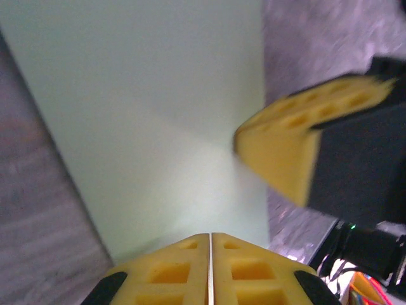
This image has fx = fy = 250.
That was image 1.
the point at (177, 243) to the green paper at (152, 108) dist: 0.045 m
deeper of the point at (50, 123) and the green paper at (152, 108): the green paper at (152, 108)
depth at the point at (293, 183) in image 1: 0.102 m
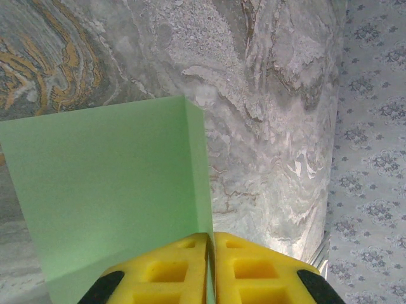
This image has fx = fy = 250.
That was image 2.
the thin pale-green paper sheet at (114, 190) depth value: 0.119 m
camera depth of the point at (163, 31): 0.140 m
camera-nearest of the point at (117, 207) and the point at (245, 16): the point at (117, 207)
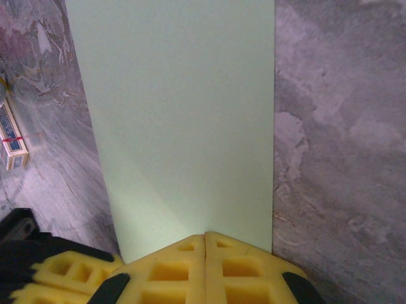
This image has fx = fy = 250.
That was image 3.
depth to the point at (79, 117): 0.149 m
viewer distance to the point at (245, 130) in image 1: 0.115 m
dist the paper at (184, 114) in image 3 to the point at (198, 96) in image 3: 0.009 m
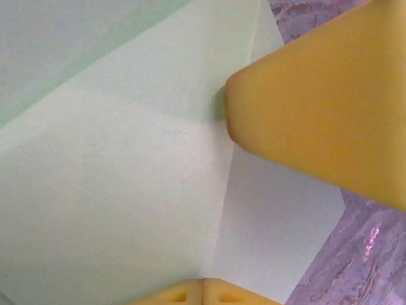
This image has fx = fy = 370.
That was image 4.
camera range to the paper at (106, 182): 0.076 m
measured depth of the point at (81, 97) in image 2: 0.109 m
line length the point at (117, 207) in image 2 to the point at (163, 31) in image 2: 0.100 m
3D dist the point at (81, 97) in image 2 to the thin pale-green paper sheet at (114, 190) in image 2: 0.045 m
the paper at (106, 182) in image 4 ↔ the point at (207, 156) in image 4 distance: 0.028 m
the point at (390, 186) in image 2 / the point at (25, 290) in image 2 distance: 0.645 m
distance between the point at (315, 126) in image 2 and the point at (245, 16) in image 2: 0.259 m
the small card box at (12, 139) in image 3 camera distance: 0.273 m
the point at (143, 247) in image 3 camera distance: 0.137 m
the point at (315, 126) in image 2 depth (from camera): 0.406 m
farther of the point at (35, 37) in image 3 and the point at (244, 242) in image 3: the point at (35, 37) in image 3
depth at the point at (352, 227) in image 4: 0.147 m
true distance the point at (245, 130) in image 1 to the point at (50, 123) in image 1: 0.078 m
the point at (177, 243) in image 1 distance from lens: 0.080 m
